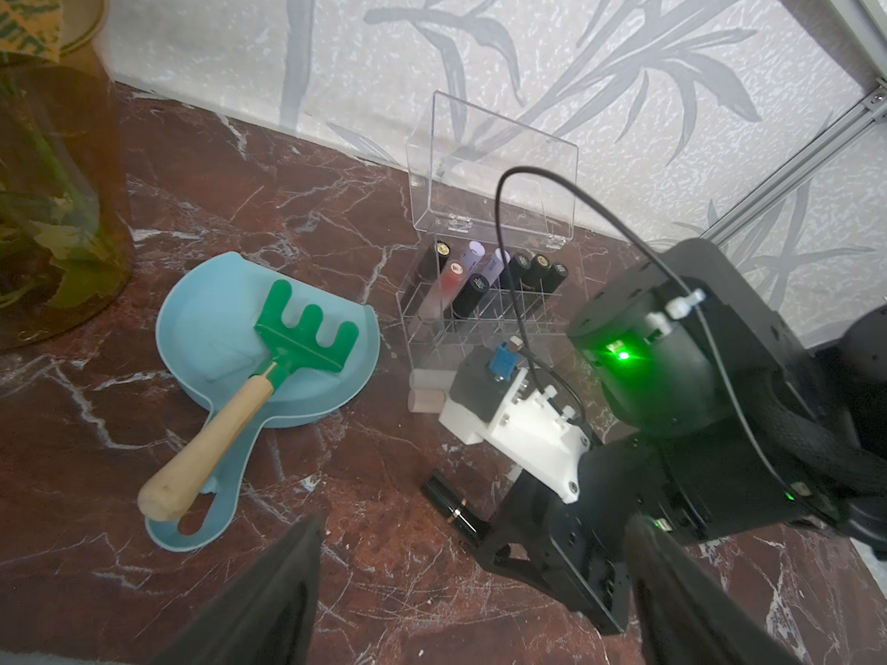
Can you see if the blue dustpan @ (194, 316) is left of the fingertips? (yes/no)
Yes.
What's the forward offset of the blue dustpan @ (194, 316) from the fingertips along the tool axis in centimeters? Tell me briefly.
19.0 cm along the approach axis.
